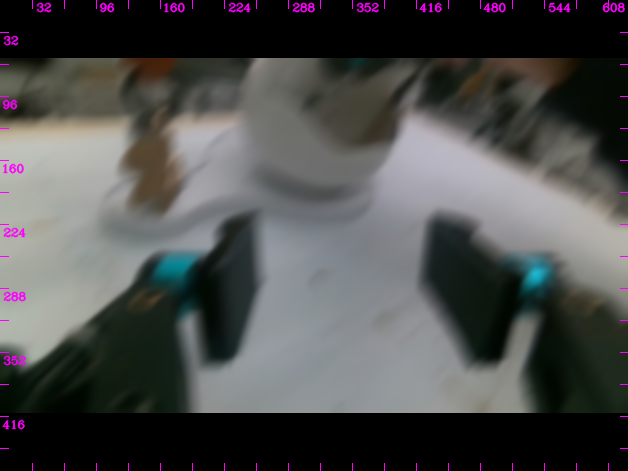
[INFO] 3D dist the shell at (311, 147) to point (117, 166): 169 mm
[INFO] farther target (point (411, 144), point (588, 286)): Point (411, 144)
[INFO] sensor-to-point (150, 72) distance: 161 mm
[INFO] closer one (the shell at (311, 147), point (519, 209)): The shell at (311, 147)
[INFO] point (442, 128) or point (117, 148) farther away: Point (442, 128)
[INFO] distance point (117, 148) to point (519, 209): 457 mm
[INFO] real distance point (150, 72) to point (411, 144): 424 mm
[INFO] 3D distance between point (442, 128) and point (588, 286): 429 mm
